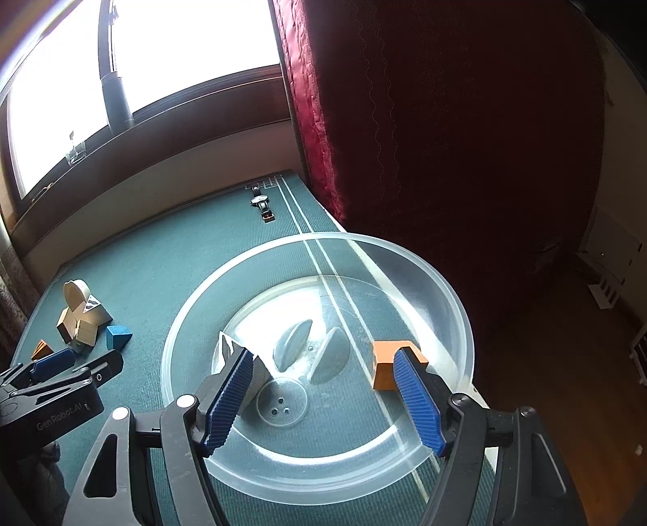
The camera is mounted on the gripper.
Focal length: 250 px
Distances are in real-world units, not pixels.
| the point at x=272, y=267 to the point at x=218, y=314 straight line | 7.2 centimetres. |
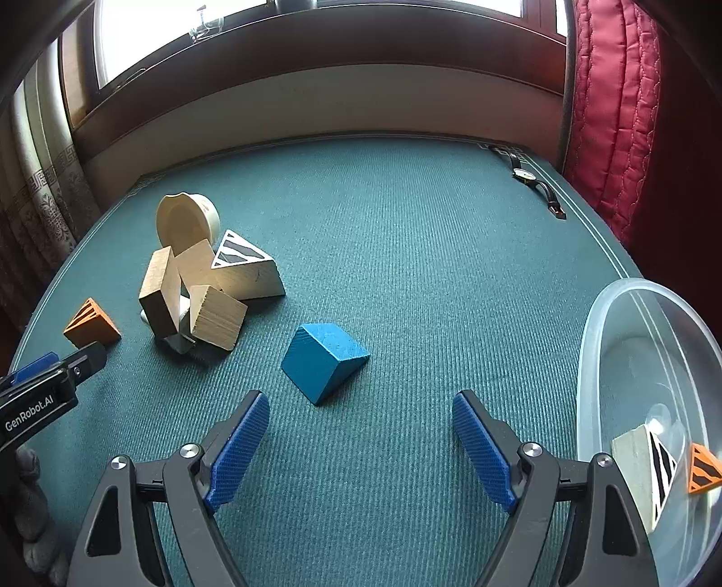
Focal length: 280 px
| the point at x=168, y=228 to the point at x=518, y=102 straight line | 52.1 centimetres. |
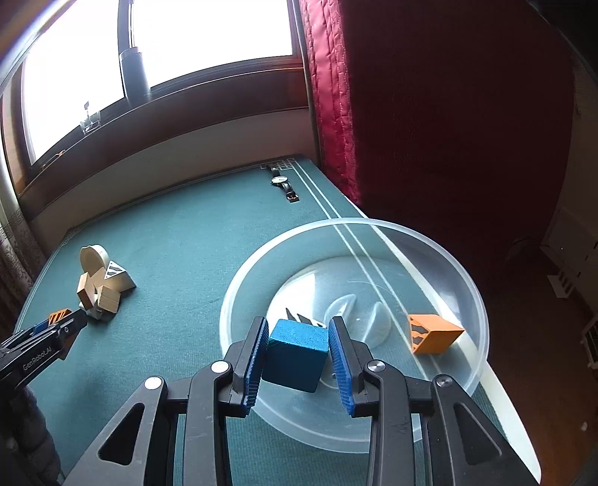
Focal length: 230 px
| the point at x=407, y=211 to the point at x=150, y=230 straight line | 47.9 centimetres. |
